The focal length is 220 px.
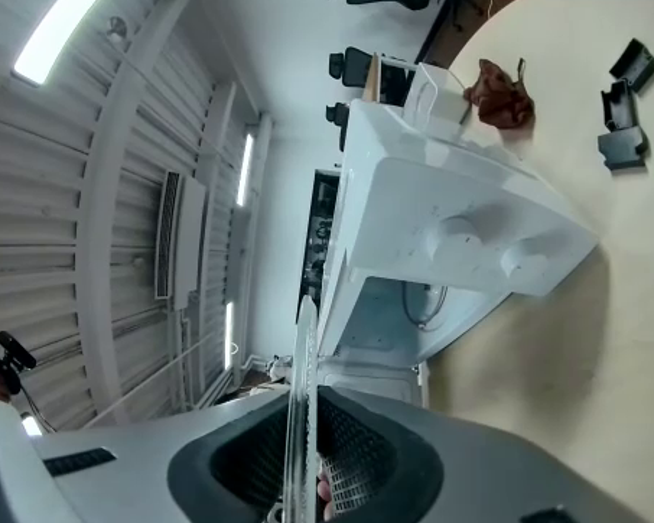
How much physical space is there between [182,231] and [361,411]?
2847 mm

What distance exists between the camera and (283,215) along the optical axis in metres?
4.229

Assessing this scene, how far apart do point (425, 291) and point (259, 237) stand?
411.6 centimetres

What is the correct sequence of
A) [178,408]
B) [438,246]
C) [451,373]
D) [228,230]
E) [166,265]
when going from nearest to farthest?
[438,246], [451,373], [166,265], [178,408], [228,230]

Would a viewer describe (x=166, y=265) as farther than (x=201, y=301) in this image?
No

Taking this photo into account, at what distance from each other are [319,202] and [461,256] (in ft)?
14.317

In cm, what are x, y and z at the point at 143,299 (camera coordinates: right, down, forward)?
(-216.2, 41.1, 204.7)

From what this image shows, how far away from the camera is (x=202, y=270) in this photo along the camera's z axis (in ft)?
9.684

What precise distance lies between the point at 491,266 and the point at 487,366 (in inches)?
8.49

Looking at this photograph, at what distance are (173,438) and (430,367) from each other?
0.498m

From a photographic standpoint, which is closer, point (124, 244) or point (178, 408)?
point (124, 244)

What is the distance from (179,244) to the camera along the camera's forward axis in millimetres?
2271

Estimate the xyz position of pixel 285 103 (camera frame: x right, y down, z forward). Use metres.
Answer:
(-0.670, -2.735, 3.316)

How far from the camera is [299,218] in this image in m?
4.253

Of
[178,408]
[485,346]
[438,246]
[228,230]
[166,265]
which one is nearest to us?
[438,246]

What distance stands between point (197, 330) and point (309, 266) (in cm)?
239.2

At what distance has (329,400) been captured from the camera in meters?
0.085

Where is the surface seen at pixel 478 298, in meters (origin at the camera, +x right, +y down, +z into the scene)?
(0.215, 0.048, 0.274)

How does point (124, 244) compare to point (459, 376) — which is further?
point (124, 244)

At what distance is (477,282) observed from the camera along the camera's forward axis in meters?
0.183

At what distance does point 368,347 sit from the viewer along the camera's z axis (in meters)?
0.479

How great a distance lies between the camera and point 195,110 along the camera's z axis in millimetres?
2516

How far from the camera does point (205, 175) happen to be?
2851mm
